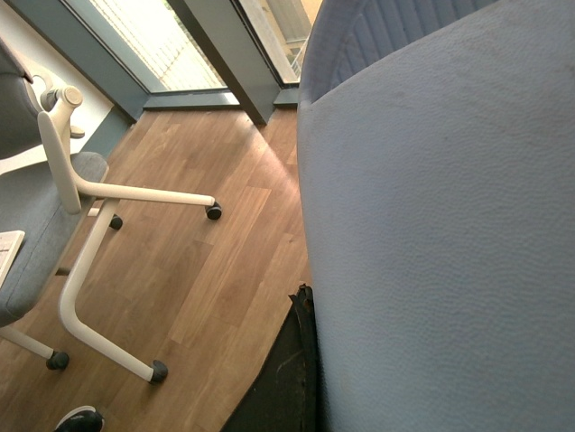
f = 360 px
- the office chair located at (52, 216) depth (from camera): 72 cm.
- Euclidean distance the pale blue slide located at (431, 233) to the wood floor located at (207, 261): 101 cm.
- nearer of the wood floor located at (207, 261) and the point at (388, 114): The point at (388, 114).
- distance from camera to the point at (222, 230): 107 cm.
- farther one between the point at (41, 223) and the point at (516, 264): The point at (41, 223).
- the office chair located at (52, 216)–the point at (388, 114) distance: 81 cm.
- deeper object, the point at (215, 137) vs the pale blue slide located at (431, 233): The point at (215, 137).
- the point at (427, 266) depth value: 7 cm.
